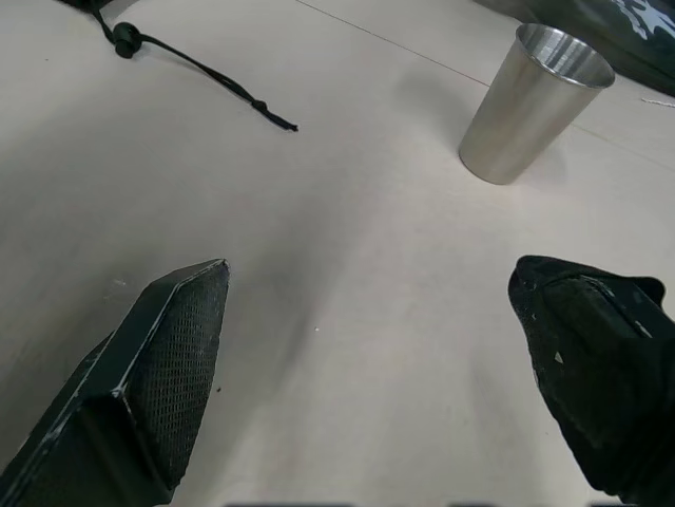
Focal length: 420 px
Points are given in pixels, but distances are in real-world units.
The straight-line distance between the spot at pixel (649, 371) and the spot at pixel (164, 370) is 0.073 m.
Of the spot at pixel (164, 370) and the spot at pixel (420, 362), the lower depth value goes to the spot at pixel (164, 370).
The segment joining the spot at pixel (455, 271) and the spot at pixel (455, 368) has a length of 0.055 m.
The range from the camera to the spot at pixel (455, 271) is 0.216 m.
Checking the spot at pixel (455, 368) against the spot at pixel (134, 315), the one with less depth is the spot at pixel (134, 315).
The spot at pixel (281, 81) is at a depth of 0.274 m.
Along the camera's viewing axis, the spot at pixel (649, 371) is 0.060 m out.
